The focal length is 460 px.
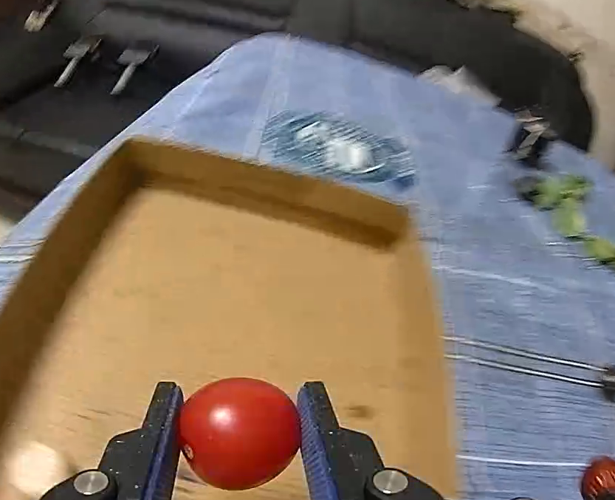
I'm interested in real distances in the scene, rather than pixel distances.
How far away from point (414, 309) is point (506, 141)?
1.514 ft

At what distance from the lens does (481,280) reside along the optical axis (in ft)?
1.124

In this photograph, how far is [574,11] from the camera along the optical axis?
1.261 meters

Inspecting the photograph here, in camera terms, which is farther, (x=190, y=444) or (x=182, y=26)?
(x=182, y=26)

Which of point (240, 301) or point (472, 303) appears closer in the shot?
point (240, 301)

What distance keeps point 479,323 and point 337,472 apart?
0.823 feet

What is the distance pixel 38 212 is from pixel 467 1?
1465 mm

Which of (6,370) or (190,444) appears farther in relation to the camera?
(6,370)

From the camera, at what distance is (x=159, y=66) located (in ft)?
3.997

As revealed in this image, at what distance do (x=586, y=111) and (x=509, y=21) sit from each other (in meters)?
0.383

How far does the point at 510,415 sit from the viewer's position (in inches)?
9.89

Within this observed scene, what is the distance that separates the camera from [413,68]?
126.1 centimetres

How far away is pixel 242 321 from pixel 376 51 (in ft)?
4.014

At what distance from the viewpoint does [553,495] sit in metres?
0.213

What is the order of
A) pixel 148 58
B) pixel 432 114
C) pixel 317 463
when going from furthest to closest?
pixel 148 58
pixel 432 114
pixel 317 463

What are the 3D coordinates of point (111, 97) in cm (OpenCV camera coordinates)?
(-51.8, -42.2, 110.1)

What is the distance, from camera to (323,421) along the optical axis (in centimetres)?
10.0

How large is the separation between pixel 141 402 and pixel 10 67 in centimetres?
124.0

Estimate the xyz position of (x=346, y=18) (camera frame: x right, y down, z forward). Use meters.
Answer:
(0.135, -0.684, 1.222)

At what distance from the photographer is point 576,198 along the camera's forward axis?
0.537 meters

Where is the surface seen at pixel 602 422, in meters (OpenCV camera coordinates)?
(0.224, 0.120, 0.267)

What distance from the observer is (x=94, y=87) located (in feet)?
3.704

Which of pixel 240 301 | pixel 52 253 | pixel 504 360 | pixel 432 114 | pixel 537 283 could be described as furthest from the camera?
pixel 432 114
